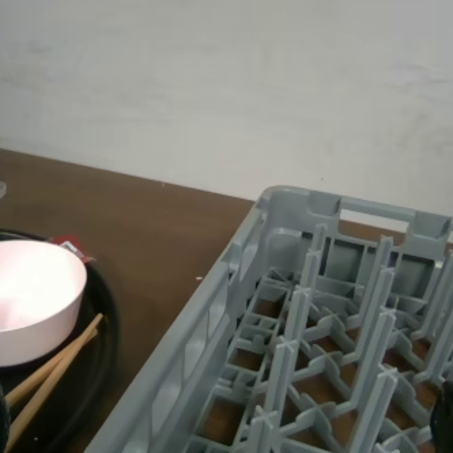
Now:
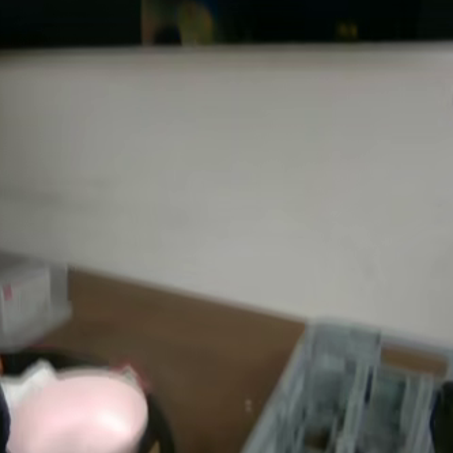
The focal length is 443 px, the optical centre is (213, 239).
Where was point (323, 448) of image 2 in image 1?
[276, 314]
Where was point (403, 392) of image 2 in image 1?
[360, 259]
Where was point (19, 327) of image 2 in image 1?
out of view
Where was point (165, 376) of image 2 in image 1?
[109, 253]
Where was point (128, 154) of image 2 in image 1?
[63, 13]
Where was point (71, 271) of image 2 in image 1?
[1, 152]
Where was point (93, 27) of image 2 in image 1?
out of view
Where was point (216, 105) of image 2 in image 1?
out of view
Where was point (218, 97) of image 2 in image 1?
out of view
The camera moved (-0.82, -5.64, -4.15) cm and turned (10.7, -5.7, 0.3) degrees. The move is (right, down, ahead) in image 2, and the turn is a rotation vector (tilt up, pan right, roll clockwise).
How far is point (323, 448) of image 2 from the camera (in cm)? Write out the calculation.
In image 1: (276, 314)
Lens distortion: small
Corrected for the turn = (276, 314) rotated by (-10.7, 5.7, -0.3) degrees = (327, 405)
Disparity in y = 405 − 448 = -43 px
Pixels from centre = 405 − 239 = 166 px
Depth = (focal length × move down − pixels from centre × move ahead) / disparity = (443 × (-5.64) − 166 × (-4.15)) / (-43) = (-2498.52 − (-688.9)) / (-43) = -1809.62 / (-43) = 42.1 cm
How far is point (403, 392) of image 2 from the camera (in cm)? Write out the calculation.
In image 1: (360, 259)
Lens distortion: small
Corrected for the turn = (360, 259) rotated by (-10.7, 5.7, -0.3) degrees = (416, 345)
Disparity in y = 345 − 392 = -47 px
Pixels from centre = 345 − 239 = 106 px
Depth = (focal length × move down − pixels from centre × move ahead) / disparity = (443 × (-5.64) − 106 × (-4.15)) / (-47) = (-2498.52 − (-439.9)) / (-47) = -2058.62 / (-47) = 43.8 cm
